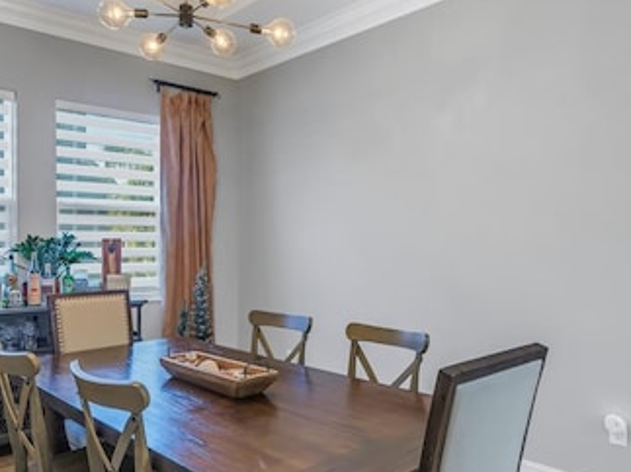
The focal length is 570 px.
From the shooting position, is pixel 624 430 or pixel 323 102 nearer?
pixel 624 430

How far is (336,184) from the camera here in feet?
13.6

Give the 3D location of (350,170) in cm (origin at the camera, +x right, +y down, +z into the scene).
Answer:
(26, -45, 405)

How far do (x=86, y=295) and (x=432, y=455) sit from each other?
7.99 ft

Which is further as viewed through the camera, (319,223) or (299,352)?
(319,223)

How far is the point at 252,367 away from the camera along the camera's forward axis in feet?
7.21

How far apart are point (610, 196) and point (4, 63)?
376 centimetres

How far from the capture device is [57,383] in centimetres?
217

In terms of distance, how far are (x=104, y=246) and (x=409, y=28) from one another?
8.38ft

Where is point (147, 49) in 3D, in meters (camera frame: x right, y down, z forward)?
(-0.79, -0.87, 2.80)

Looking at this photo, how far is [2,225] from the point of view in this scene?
12.7 feet

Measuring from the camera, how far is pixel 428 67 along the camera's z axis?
3520 millimetres

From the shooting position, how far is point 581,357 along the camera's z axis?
2758 mm

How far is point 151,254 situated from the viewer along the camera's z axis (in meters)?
4.59

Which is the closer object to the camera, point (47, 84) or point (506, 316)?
point (506, 316)

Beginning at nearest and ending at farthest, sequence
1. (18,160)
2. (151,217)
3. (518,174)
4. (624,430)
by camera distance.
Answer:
(624,430)
(518,174)
(18,160)
(151,217)

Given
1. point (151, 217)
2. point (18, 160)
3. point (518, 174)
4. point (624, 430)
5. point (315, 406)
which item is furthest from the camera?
point (151, 217)

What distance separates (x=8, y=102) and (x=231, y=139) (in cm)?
174

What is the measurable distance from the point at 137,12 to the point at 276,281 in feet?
8.23

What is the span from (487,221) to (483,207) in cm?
8

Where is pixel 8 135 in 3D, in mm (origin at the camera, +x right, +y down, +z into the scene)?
(-2029, -648, 3916)

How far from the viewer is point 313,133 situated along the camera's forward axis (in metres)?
4.37

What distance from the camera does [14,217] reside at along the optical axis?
12.7 feet
